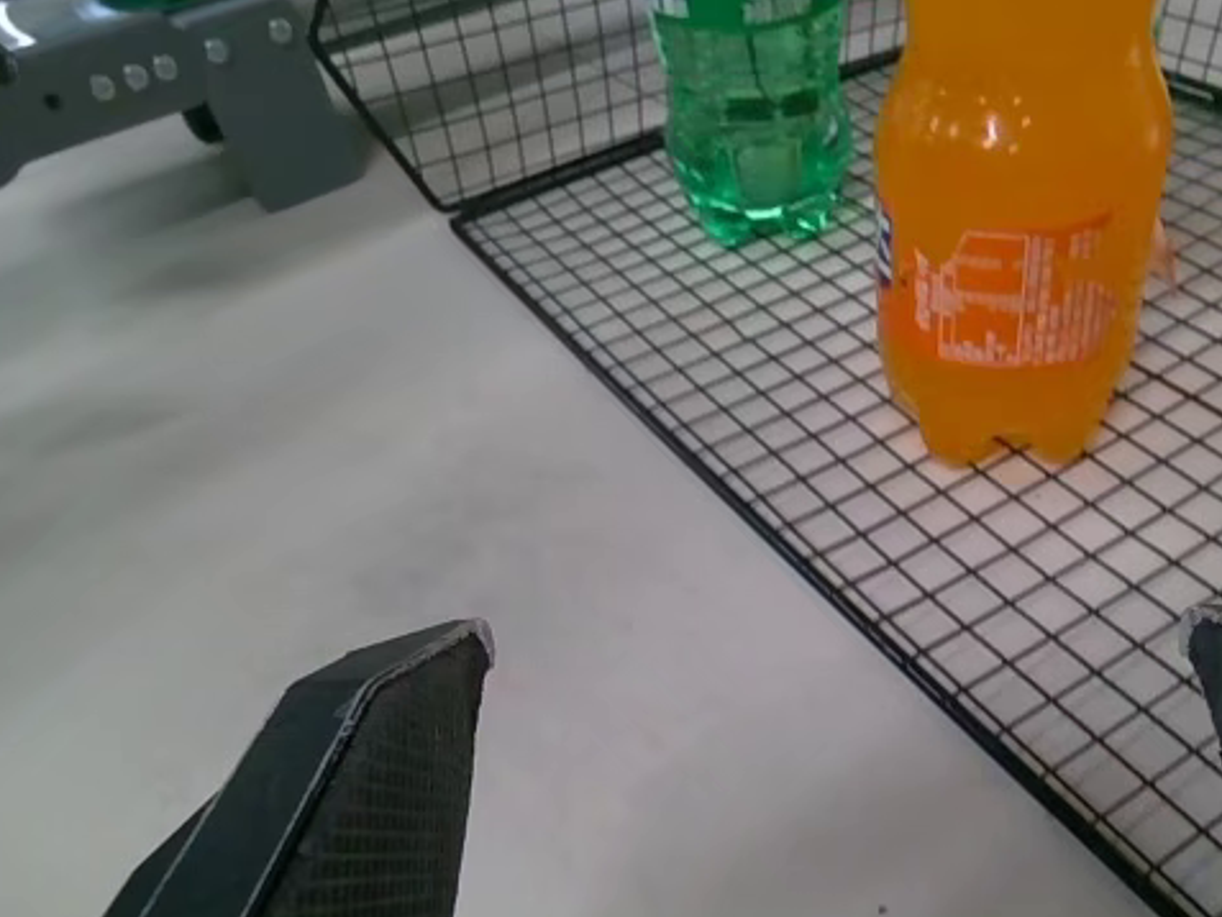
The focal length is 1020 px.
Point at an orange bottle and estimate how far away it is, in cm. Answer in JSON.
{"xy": [1026, 119], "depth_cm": 19.8}
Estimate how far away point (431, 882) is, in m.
0.083
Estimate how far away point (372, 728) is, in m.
0.075
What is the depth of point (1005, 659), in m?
0.218
